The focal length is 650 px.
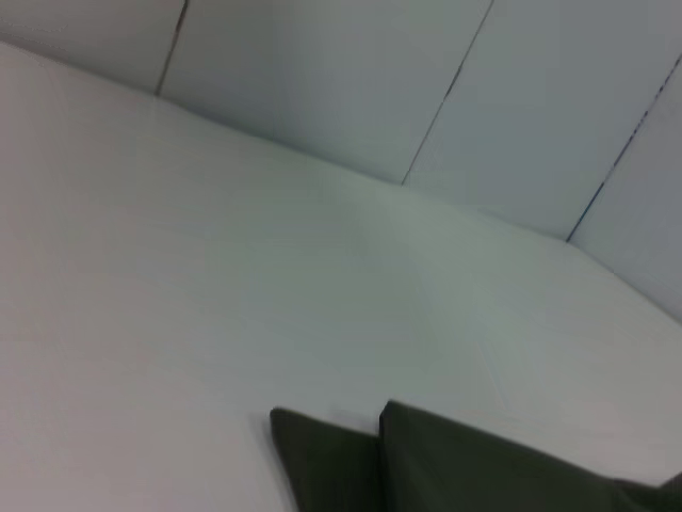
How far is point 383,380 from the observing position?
44.0cm

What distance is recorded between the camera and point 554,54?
102.2 centimetres

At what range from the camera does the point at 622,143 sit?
3.805 feet

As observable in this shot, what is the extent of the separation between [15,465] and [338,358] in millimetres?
224

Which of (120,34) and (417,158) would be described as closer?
(120,34)

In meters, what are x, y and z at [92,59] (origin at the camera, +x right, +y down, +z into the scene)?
(-0.305, -0.255, 0.828)

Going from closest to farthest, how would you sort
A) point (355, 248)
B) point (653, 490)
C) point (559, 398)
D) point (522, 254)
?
point (653, 490) < point (559, 398) < point (355, 248) < point (522, 254)

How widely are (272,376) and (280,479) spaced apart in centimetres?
8.5

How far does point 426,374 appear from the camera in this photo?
0.476 metres

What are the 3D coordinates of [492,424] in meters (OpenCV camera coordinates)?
(0.110, 0.113, 0.452)

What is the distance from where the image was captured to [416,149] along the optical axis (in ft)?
3.334

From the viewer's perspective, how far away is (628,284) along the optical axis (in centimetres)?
111.2

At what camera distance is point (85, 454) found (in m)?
0.275

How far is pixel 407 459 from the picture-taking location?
35.0 cm

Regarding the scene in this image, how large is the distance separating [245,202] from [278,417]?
0.341 meters

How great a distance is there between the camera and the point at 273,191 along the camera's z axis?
2.369 ft

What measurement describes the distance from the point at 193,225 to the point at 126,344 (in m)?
0.200

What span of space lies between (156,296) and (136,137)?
0.330m

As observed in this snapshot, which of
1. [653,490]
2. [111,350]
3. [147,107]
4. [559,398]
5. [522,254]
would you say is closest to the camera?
[111,350]

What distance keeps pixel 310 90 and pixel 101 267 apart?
1.875 feet

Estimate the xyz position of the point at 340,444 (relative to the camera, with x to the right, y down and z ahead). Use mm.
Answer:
(3, 97, 344)

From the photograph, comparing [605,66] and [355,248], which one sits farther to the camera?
[605,66]

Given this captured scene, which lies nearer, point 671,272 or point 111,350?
point 111,350
